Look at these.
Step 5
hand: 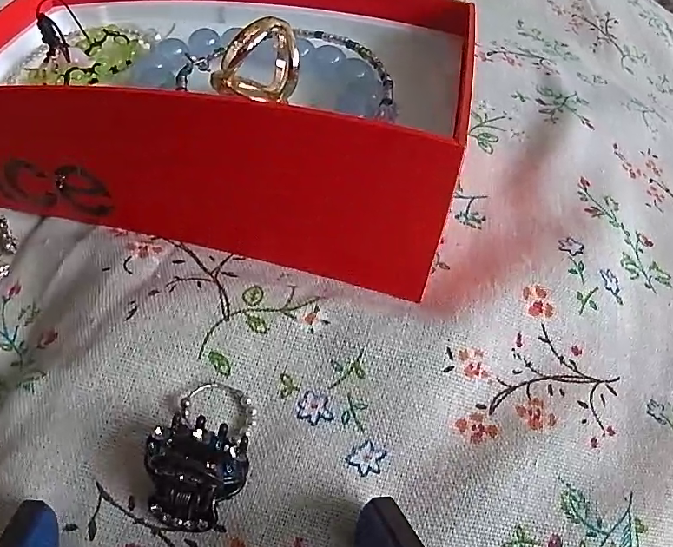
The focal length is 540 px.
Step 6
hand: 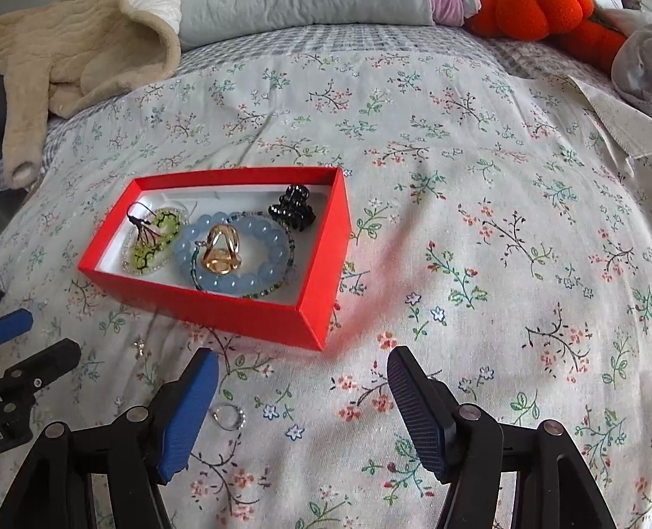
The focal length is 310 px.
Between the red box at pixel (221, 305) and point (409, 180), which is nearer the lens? The red box at pixel (221, 305)
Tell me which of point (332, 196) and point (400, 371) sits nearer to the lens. Point (400, 371)
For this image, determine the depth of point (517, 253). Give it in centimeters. 19.1 centimetres
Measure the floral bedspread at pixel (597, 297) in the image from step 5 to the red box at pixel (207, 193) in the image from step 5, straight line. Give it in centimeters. 12.7 centimetres
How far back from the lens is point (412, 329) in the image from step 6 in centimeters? 17.0 centimetres
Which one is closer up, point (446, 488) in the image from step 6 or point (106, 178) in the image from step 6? Point (446, 488) in the image from step 6
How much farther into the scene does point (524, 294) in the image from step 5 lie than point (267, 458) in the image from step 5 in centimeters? 3.7 centimetres
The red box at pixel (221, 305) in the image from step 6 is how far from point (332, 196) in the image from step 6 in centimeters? 8.0 centimetres
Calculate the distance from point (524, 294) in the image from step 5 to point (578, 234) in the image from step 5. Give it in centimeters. 4.2 centimetres
